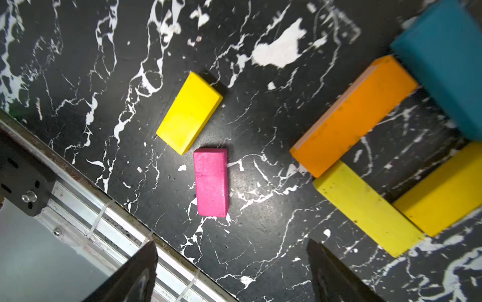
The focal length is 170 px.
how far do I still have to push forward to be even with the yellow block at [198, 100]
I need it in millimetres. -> 79 millimetres.
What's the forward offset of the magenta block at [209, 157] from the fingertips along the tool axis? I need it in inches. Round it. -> 3 inches.
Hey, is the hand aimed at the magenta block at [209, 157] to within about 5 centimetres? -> Yep.
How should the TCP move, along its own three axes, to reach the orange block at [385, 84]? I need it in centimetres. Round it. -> 10 centimetres right, 8 centimetres up, 6 centimetres forward.
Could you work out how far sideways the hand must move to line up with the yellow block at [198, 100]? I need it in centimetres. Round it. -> 3 centimetres left.
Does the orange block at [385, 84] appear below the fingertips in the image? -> Nope.
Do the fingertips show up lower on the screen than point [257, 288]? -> Nope.
